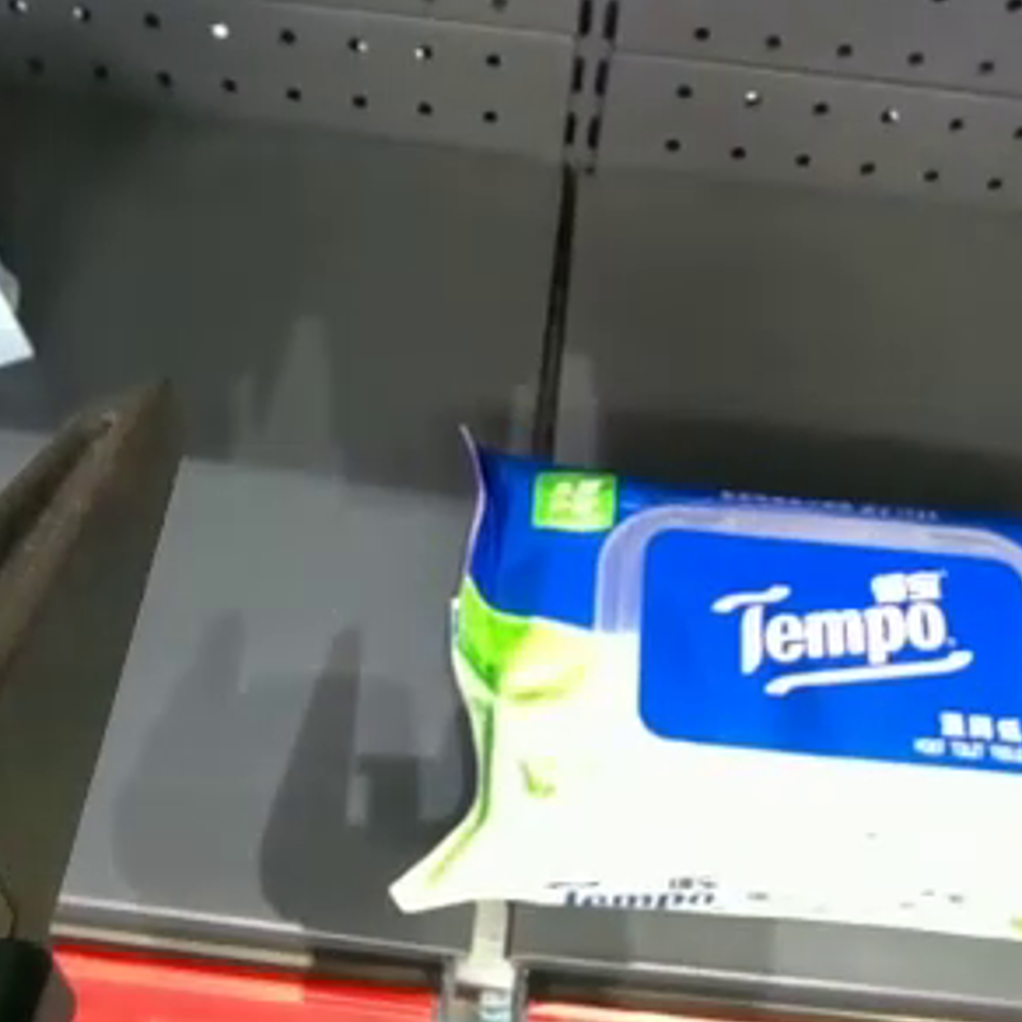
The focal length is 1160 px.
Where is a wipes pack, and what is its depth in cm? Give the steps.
Location: (845, 698)
Opposite edges: (826, 922), (875, 509)
Size in pixels = √((875 − 826)² + (922 − 509)²) = 416 px
True size ≈ 10.4 cm
Depth = focal length × true size ÷ size in pixels = 1160 × 10.4 ÷ 416 = 29.0 cm
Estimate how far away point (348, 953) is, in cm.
28.2
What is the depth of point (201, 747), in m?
0.31
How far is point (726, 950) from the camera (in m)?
0.29
